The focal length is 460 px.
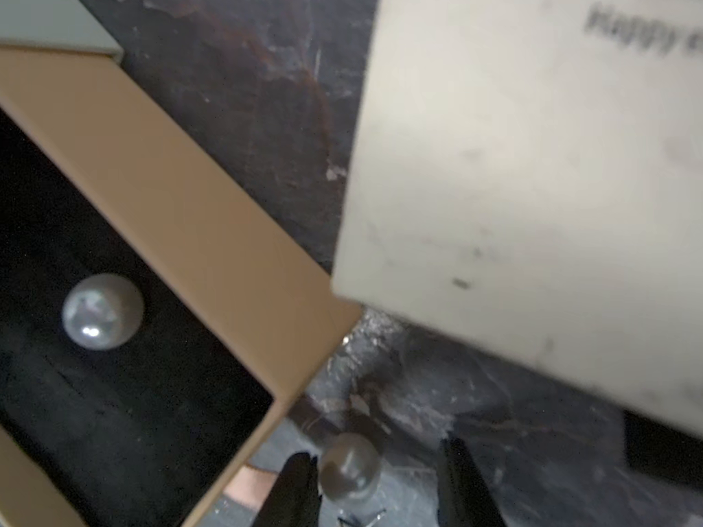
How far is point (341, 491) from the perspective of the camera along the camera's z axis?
0.327 feet

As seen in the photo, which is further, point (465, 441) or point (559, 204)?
point (465, 441)

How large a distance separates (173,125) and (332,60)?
0.124 ft

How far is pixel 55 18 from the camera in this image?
0.094 meters

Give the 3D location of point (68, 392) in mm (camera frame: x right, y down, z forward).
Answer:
(-66, 28, 113)

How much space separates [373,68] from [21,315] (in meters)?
0.104

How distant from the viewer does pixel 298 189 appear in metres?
0.096

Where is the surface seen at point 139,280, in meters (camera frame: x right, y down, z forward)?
(-0.042, 0.003, 0.095)

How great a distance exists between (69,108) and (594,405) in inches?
4.17

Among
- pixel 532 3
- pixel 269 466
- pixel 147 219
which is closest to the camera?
pixel 532 3

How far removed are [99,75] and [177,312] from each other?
0.048 metres

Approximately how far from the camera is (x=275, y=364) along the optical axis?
0.070m

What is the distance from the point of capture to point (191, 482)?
0.104 meters

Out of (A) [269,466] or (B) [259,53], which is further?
(A) [269,466]

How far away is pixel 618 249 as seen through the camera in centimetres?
4.1

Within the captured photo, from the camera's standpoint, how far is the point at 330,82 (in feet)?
0.281

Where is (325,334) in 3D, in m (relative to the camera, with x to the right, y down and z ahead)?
(-0.004, 0.011, 0.082)

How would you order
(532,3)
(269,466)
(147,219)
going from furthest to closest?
(269,466), (147,219), (532,3)

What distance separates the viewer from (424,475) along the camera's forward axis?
0.104 meters

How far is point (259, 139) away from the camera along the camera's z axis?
0.314ft

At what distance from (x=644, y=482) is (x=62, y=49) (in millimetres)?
134

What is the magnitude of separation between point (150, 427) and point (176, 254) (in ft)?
0.164

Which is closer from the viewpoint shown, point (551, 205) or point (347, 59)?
point (551, 205)
